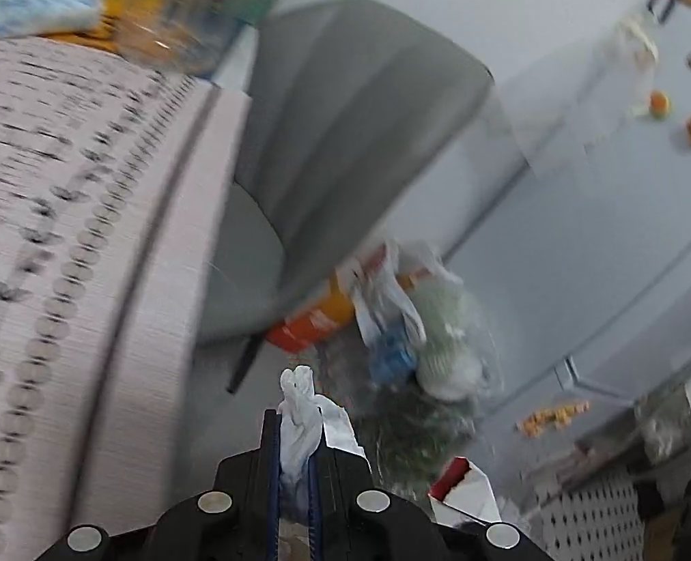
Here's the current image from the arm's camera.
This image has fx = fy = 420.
point (573, 84) depth from viewpoint - 83.1 centimetres.
camera proximity point (510, 394) vs point (392, 174) - Point (392, 174).
point (518, 511) farther than point (341, 239) by - 62.0 centimetres.
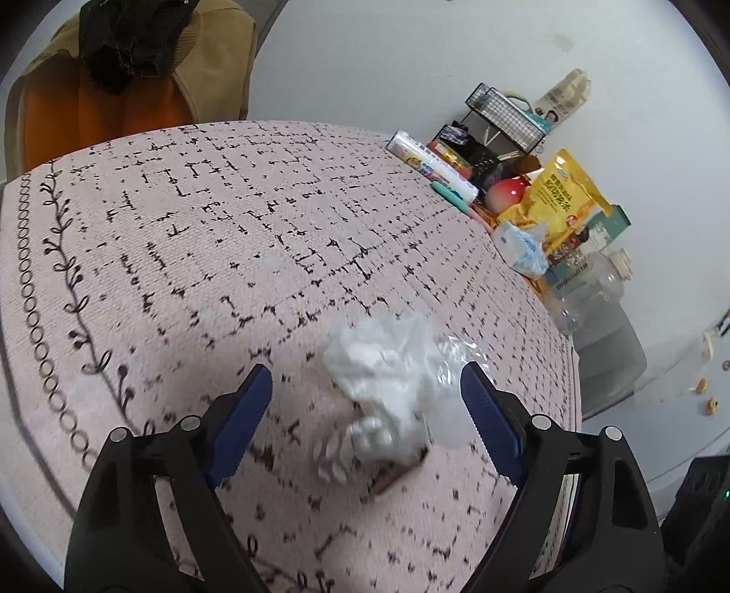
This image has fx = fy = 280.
point (235, 111) depth from viewpoint - 40.6 centimetres.
camera proximity point (555, 168) vs point (206, 230) - Point (206, 230).
